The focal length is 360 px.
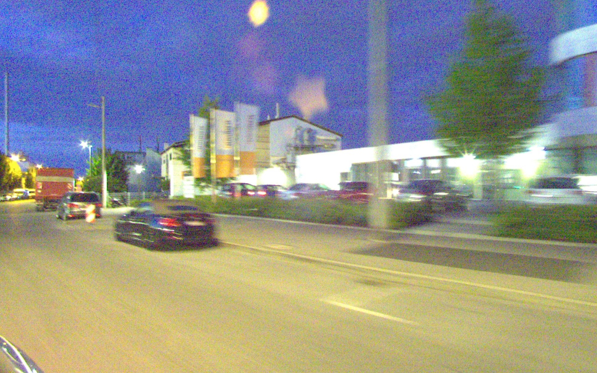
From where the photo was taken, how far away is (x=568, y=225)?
8.59m

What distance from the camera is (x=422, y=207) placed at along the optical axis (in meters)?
13.1

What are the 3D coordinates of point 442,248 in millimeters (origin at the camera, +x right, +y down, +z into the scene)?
(3487, 1459, 8641)

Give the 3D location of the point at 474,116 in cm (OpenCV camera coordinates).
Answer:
(643, -249, 1294)

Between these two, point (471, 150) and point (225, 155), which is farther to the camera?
point (225, 155)

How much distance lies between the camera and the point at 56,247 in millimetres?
10874

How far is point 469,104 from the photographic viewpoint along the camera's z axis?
14457mm

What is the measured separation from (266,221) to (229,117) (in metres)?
9.26

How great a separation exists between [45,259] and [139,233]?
3938mm

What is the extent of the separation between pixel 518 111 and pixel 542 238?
703 centimetres

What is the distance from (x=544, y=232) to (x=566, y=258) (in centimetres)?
220

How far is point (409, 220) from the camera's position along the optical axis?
1286cm

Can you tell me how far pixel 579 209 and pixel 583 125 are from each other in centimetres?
764

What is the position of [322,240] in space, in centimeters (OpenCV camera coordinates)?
(72, 156, 1070)

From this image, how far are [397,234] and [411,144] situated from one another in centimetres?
1717

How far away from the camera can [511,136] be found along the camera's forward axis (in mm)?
12963

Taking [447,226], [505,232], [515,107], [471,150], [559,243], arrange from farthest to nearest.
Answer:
[471,150] > [515,107] > [447,226] > [505,232] > [559,243]

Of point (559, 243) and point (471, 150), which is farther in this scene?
point (471, 150)

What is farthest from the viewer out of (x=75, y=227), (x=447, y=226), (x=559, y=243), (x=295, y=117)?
(x=295, y=117)

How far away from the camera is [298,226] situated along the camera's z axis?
46.8 feet

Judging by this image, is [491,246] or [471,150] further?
[471,150]

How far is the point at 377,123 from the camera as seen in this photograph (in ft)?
32.5

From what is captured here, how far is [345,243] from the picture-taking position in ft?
33.3
